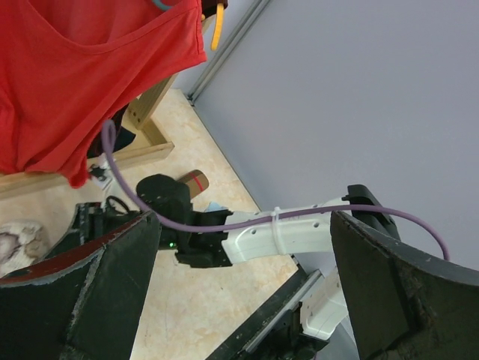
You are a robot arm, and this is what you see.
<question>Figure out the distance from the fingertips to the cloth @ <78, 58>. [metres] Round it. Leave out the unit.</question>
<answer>0.35</answer>
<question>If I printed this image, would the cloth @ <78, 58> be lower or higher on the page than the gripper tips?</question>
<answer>higher</answer>
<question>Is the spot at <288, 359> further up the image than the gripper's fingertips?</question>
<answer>no</answer>
